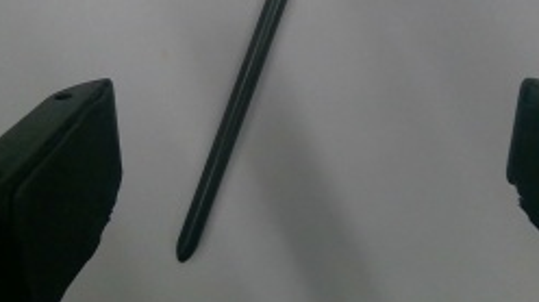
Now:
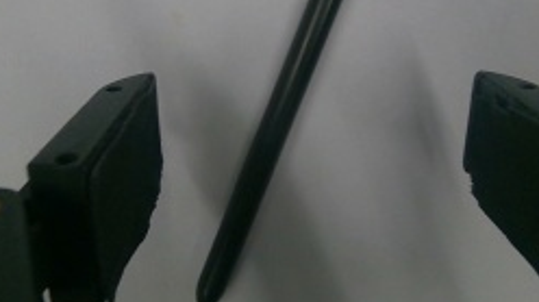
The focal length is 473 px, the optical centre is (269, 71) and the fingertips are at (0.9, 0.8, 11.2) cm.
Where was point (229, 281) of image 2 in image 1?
[202, 236]
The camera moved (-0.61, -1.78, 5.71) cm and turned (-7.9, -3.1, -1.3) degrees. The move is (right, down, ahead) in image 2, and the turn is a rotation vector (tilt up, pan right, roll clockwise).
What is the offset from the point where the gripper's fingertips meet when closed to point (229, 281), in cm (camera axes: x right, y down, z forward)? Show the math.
Same point in image 1: (202, 236)
Lens distortion: small
With the camera's turn undone = (202, 236) rotated by (7.9, 3.1, 1.3) degrees = (227, 164)
Disparity in y = 164 - 281 = -117 px
Pixels from centre = 164 - 71 = 93 px
Depth = (focal length × move down - pixels from centre × move ahead) / disparity = (473 × (-1.78) - 93 × 5.71) / (-117) = (-841.94 - 531.03) / (-117) = -1372.97 / (-117) = 11.7 cm
Right of the camera = (x - centre x) × depth / focal length = (229 - 269) × 11.7 / 473 = -1.0 cm
Down from the camera = (y - centre y) × depth / focal length = (281 - 71) × 11.7 / 473 = 5.2 cm
From the fingertips = (right, down, depth) - fingertips = (-1.0, 5.2, 11.7) - (0.9, 0.8, 11.2) = (-1.9, 4.4, 0.5) cm
Between the fingers? no
